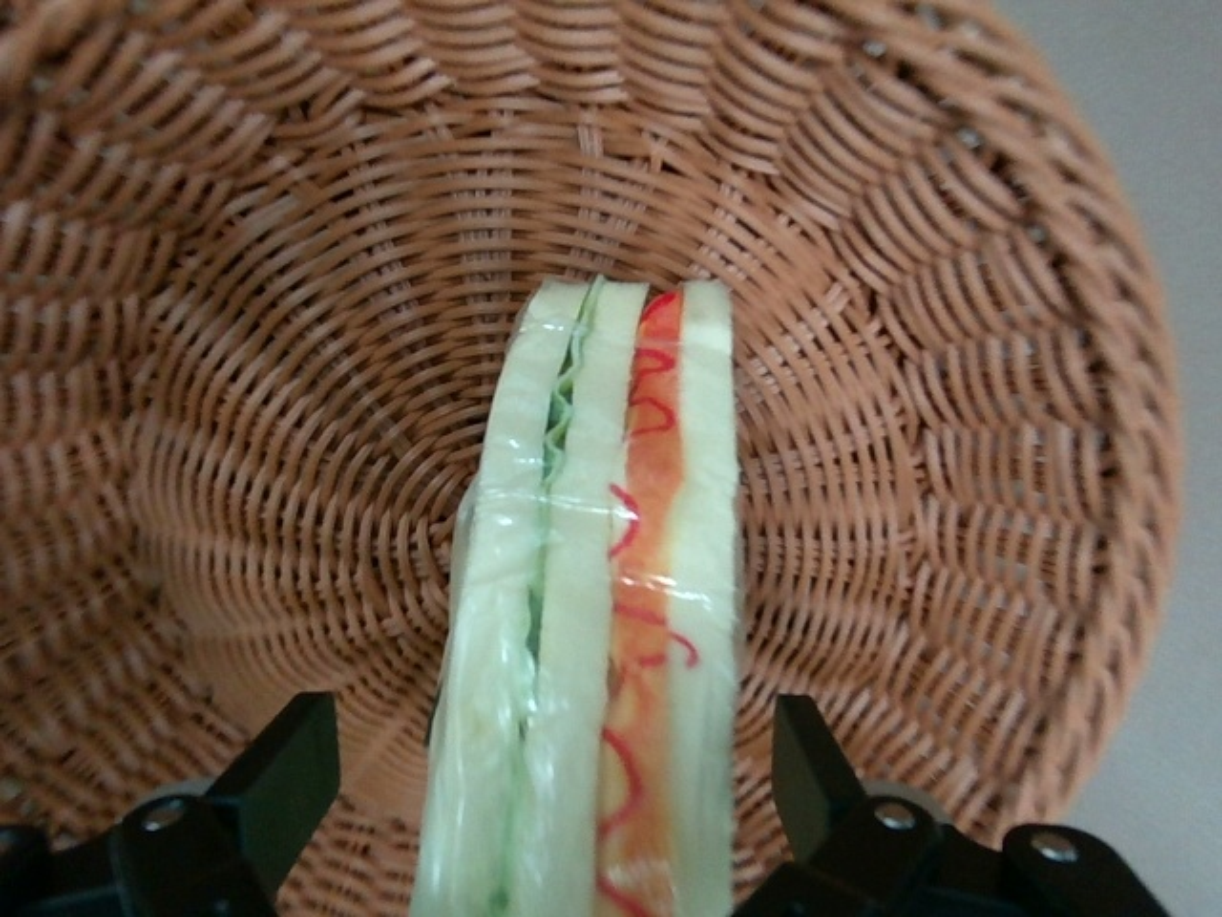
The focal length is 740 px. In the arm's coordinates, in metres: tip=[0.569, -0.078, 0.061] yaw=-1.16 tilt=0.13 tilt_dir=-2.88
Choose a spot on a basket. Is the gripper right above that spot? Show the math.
Basket: pixel (287, 218)
Where the gripper would land: (561, 705)
Gap right in the image: about -0.066 m
Gap up in the image: about 0.105 m
Image right, in the arm's axes = (cos(yaw), sin(yaw)) = (cos(-1.16), sin(-1.16)) = (0.399, -0.917)
Image up, in the arm's axes = (-sin(yaw), cos(yaw)) = (0.917, 0.399)
Move = gap right * image right + gap up * image up = -0.066 * (0.399, -0.917) + 0.105 * (0.917, 0.399) = (0.070, 0.102) m
Goal = tip + move = (0.569, -0.078) + (0.070, 0.102) = (0.639, 0.024) m
Length of the move = sqrt(0.070^2 + 0.102^2) = 0.124 m
Lined up (within 0.02 m)? 0.124 >= 0.02, so no
